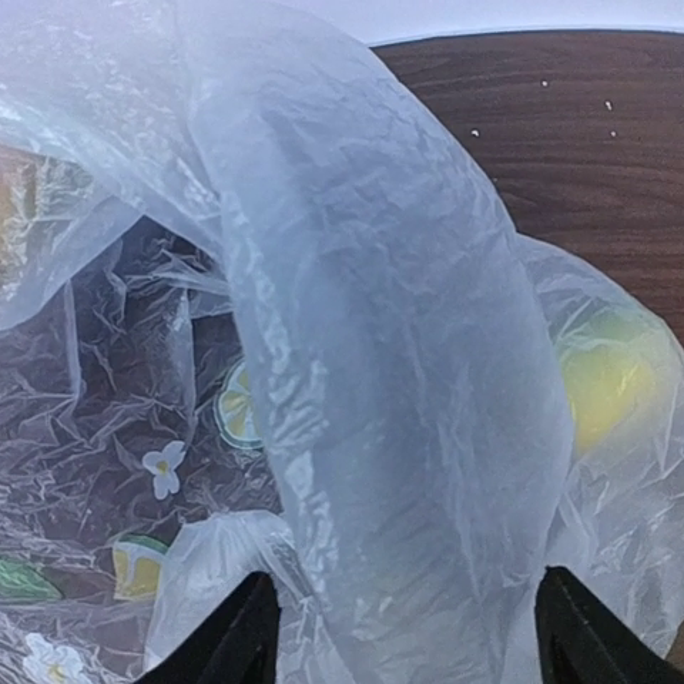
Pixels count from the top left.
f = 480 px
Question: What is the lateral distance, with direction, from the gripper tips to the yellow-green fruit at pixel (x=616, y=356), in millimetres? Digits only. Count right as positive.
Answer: 70

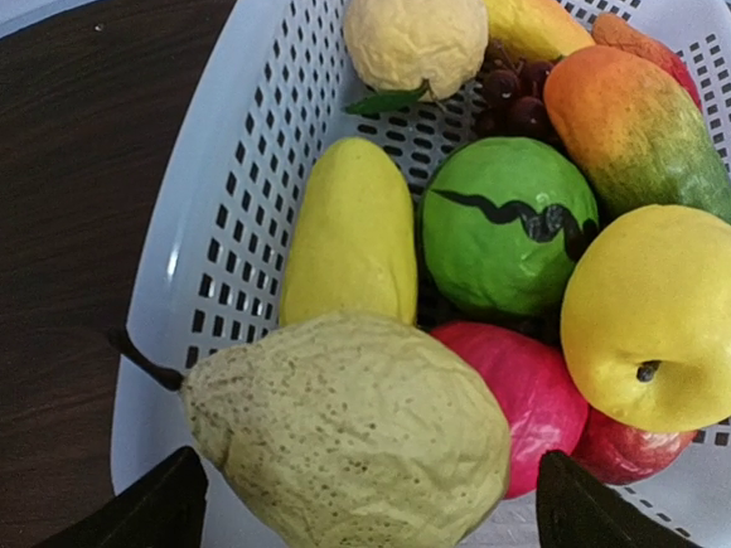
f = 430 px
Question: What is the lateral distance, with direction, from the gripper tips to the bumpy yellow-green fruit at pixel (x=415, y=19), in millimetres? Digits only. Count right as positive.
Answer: 19

